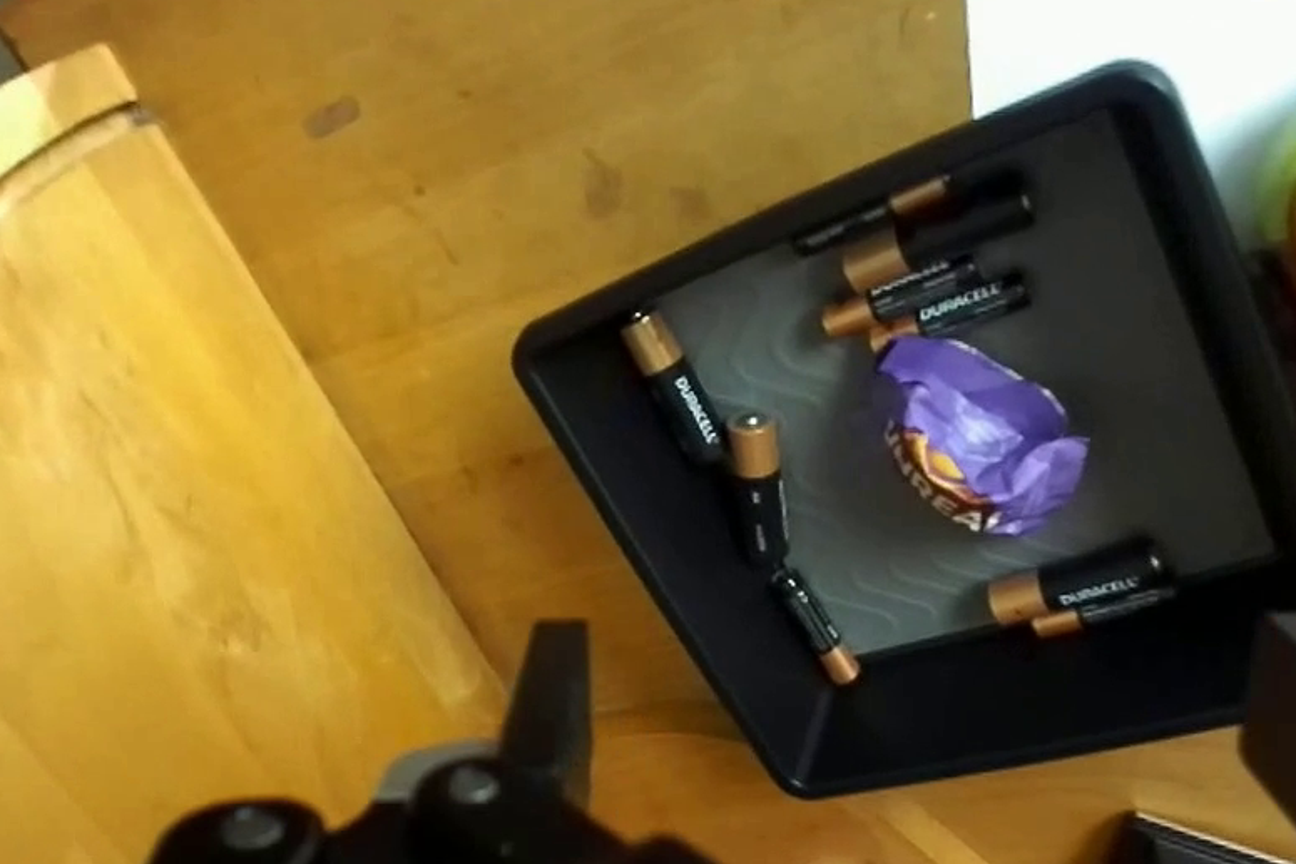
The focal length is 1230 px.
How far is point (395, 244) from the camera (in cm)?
36.9
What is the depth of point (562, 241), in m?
0.352
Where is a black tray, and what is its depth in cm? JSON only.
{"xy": [975, 699], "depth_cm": 36.5}
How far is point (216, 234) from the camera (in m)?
0.384
